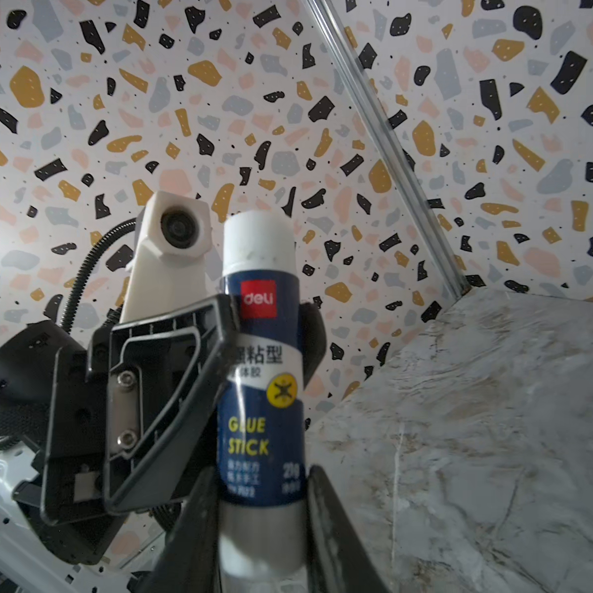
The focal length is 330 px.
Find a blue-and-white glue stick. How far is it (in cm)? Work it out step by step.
Pixel: (261, 460)
Opposite edges: (222, 396), (298, 395)
Apparent size = √((298 - 222)² + (396 - 395)²) = 76 px
Real size ≈ 2.0 cm
Depth = focal length × real size / apparent size = 330 × 2.0 / 76 = 8.7 cm
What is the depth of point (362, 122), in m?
0.724
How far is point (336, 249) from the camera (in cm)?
74.4
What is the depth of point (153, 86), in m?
0.649
